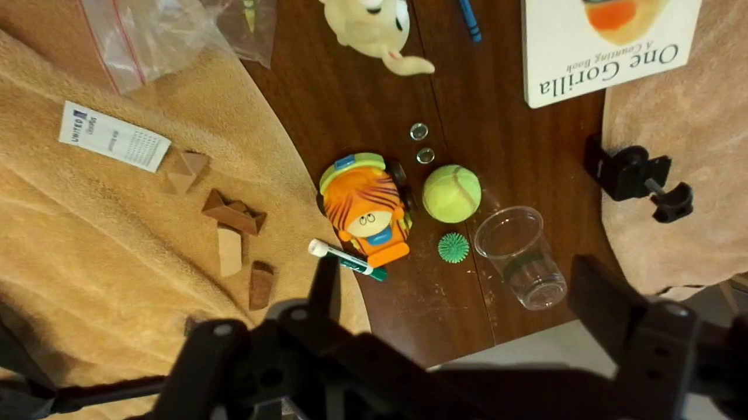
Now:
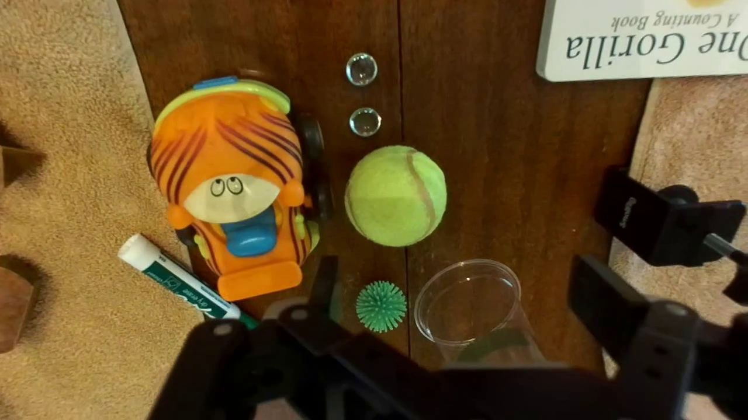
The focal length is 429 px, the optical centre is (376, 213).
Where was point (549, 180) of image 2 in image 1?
[547, 154]
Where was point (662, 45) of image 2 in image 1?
[604, 70]
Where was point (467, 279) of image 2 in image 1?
[506, 220]
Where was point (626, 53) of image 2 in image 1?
[580, 81]
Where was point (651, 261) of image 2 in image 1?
[616, 198]
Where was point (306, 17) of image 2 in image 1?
[383, 114]
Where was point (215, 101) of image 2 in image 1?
[350, 177]
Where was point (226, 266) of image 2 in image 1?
[368, 250]
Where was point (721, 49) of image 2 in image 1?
[646, 61]
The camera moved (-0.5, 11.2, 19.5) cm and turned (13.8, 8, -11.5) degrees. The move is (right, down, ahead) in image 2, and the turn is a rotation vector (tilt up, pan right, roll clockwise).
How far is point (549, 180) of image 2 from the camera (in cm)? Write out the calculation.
In image 1: (547, 154)
Lens distortion: small
Corrected for the turn = (547, 154) rotated by (-13.8, -8, 11.5) degrees = (479, 286)
Shift in y = 286 - 180 = 106 px
Pixels from centre = 286 - 213 = 73 px
Depth = (focal length * move down - pixels from centre * move ahead) / shift = (429 * 11.2 - 73 * 19.5) / 106 = (4804.8 - 1423.5) / 106 = 3381.3 / 106 = 31.9 cm
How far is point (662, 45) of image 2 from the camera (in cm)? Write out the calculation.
In image 1: (604, 70)
Lens distortion: small
Corrected for the turn = (604, 70) rotated by (-13.8, -8, 11.5) degrees = (537, 220)
Shift in y = 220 - 45 = 175 px
Pixels from centre = 220 - 213 = 7 px
Depth = (focal length * move down - pixels from centre * move ahead) / shift = (429 * 11.2 - 7 * 19.5) / 175 = (4804.8 - 136.5) / 175 = 4668.3 / 175 = 26.7 cm
